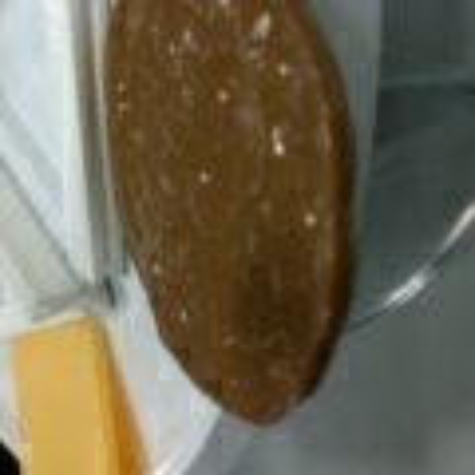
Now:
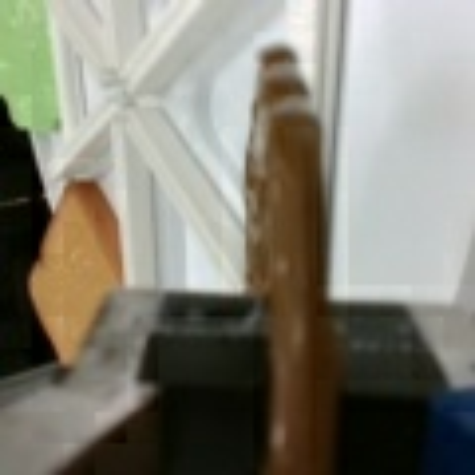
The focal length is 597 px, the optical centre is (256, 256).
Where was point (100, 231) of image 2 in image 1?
out of view
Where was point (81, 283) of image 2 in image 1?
out of view
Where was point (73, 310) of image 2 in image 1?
out of view
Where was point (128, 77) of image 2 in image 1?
out of view
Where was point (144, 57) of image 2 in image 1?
out of view
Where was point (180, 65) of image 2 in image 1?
out of view
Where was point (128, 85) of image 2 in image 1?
out of view
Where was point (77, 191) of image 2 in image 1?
out of view
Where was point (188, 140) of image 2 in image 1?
out of view
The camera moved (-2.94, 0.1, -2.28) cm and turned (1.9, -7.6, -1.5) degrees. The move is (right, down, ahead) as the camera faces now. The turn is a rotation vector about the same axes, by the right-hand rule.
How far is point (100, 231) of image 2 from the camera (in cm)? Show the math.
Match in image 1: out of view, so can't triangulate
Depth by eye ≈ 27.4 cm
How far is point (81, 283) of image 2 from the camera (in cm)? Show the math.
Match in image 1: out of view, so can't triangulate
Depth by eye ≈ 29.8 cm
